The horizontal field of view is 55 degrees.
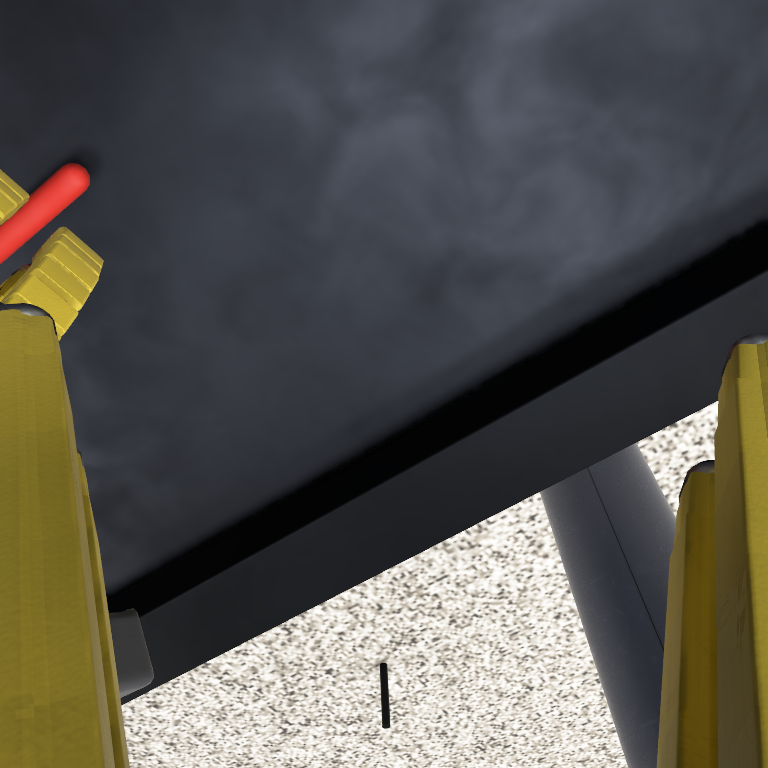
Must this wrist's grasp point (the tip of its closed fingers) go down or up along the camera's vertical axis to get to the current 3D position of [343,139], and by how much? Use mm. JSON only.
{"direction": "up", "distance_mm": 136}

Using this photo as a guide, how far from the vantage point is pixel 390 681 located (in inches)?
81.76

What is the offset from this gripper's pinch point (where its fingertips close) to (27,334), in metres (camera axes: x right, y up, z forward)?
(-0.061, 0.014, -0.025)

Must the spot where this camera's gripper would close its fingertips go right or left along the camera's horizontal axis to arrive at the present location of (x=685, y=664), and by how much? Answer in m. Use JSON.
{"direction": "right", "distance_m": 0.043}

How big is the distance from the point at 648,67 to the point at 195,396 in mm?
327

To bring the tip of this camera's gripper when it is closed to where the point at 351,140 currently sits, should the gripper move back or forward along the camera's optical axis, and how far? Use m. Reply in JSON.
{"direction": "forward", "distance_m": 0.246}

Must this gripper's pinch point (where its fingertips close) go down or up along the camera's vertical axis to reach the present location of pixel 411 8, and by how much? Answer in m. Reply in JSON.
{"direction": "up", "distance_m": 0.189}

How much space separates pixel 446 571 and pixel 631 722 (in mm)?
1152

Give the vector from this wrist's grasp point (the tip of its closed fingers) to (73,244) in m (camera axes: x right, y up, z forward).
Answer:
(-0.100, 0.050, 0.086)

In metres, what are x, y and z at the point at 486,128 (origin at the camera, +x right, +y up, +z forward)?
(0.055, 0.137, 0.392)

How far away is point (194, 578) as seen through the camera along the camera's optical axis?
530 millimetres

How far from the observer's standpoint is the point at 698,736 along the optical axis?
0.327ft

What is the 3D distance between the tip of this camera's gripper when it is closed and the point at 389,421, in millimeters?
352

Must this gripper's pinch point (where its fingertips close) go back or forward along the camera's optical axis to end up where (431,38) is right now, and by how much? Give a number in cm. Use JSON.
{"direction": "forward", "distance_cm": 22.0}

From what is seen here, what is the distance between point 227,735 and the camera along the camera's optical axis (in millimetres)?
2191

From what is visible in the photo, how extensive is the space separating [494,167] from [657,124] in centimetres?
8.9

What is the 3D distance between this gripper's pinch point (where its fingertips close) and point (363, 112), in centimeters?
28.1

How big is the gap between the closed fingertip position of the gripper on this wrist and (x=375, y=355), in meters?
0.32

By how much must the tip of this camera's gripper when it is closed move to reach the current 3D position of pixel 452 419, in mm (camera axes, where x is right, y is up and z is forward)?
(43, -17, 332)

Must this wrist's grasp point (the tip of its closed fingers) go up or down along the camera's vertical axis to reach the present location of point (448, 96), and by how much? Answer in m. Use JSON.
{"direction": "up", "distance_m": 0.156}
